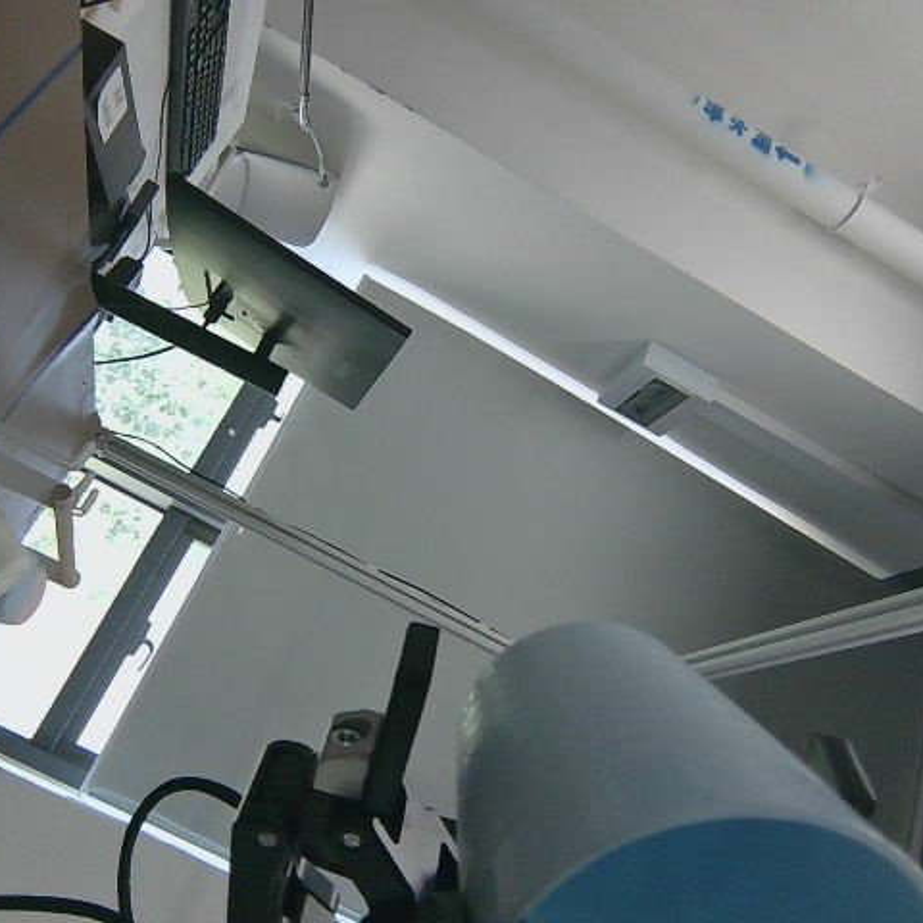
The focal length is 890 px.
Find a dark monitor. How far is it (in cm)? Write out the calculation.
Pixel: (293, 312)
Edges: (171, 234), (380, 372)
Apparent span = sqrt((380 - 171)^2 + (372 - 234)^2) = 250 px
Physical span ≈ 31.2 cm
Distance = focal length * physical span / apparent span = 890 * 31.2 / 250 = 111.1 cm
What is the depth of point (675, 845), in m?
0.168
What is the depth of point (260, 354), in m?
1.236
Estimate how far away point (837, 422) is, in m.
2.595
